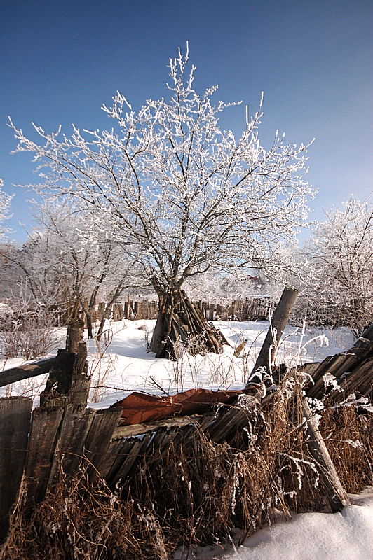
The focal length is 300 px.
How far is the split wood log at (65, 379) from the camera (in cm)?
173.9
